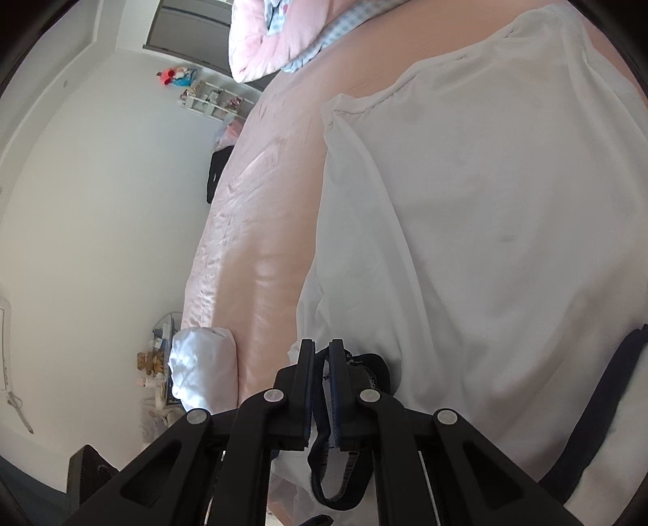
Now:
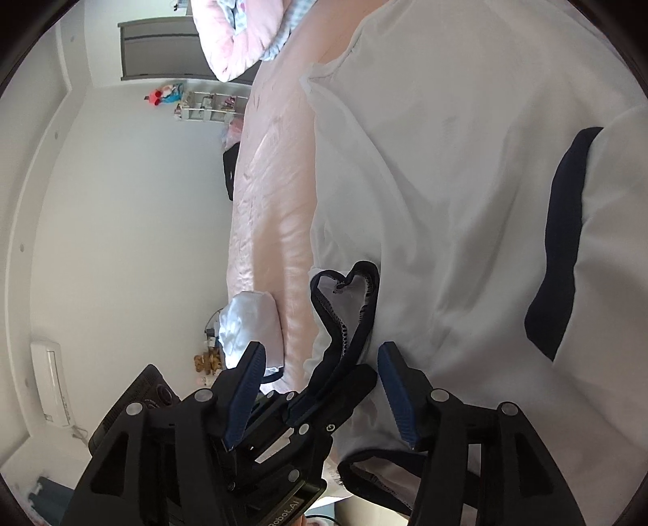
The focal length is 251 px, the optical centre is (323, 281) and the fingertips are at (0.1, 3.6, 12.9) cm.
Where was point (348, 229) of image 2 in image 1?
[350, 320]
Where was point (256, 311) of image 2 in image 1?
[214, 355]
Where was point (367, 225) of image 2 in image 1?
[376, 326]
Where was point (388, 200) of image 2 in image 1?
[408, 308]
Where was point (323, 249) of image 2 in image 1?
[313, 330]
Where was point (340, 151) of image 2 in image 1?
[355, 212]
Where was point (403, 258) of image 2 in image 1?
[415, 384]
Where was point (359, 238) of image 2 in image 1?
[363, 338]
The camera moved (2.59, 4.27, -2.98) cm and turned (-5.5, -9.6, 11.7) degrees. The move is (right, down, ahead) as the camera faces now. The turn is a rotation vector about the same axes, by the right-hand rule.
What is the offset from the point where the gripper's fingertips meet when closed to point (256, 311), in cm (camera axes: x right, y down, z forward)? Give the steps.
Same point in image 1: (214, 355)
Lens distortion: too large to triangulate
Depth ≈ 34.5 cm
Right of the camera ≈ -9.5 cm
Down from the camera ≈ 4.2 cm
From the fingertips = (right, down, depth) - fingertips = (-9.5, 4.2, 34.5) - (0.1, 3.6, 12.9) = (-9.6, 0.6, 21.6) cm
Between the fingers? no
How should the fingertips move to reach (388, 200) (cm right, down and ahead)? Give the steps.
Same point in image 1: (408, 308)
Lens distortion: small
Corrected for the turn = (408, 308) rotated by (5.5, 9.6, -11.7) degrees = (459, 261)
Shift in x = 459 - 388 = 71 px
Pixels from centre = 459 - 323 = 136 px
Depth = (focal length · move right - pixels from centre · move ahead) / shift = (251 · 2.59 - 136 · (-2.98)) / 71 = (650.09 - (-405.28)) / 71 = 1055.37 / 71 = 14.9 cm
Right of the camera ≈ 4.1 cm
Down from the camera ≈ -5.1 cm
From the fingertips = (right, down, depth) - fingertips = (4.1, -5.1, 14.9) - (0.1, 3.6, 12.9) = (4.0, -8.7, 2.0) cm
Between the fingers? no
